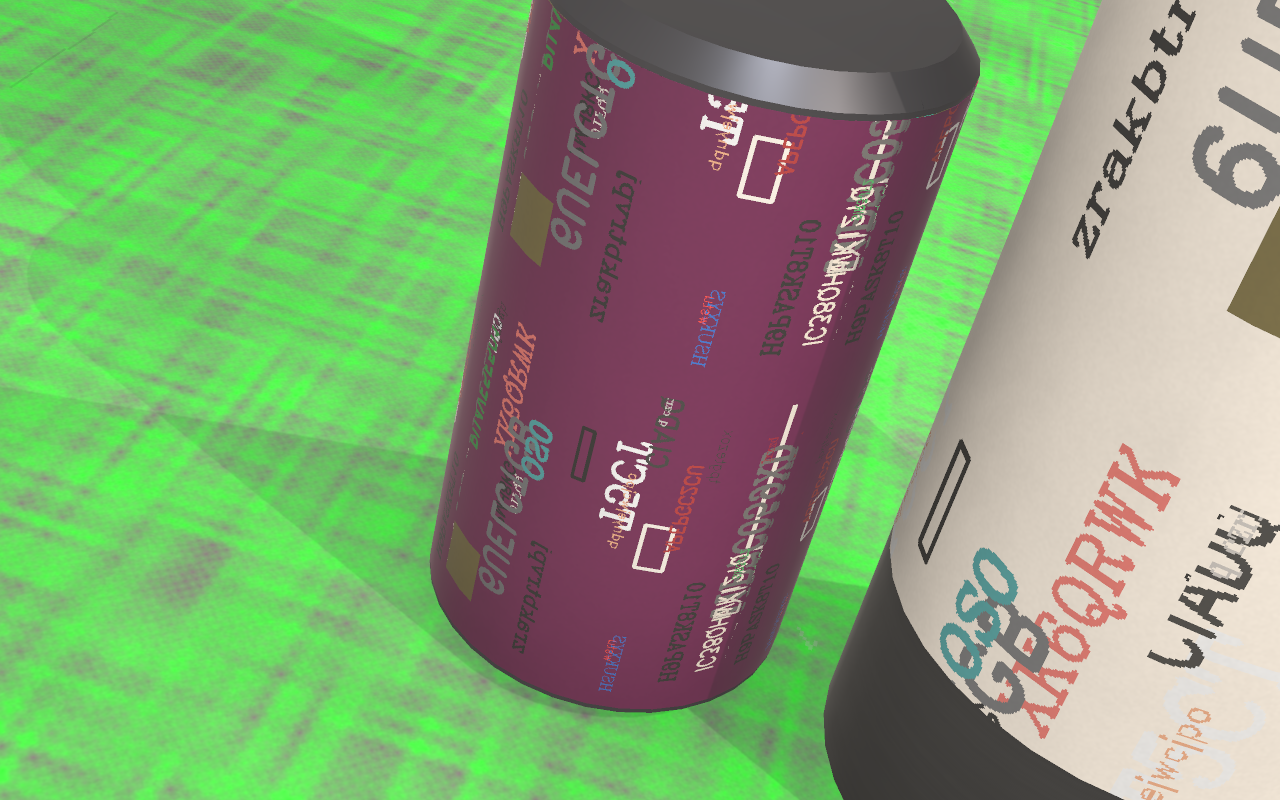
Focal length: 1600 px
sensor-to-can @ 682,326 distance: 23 centimetres.
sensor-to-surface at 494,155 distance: 43 centimetres.
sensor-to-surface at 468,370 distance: 26 centimetres.
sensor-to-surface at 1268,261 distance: 19 centimetres.
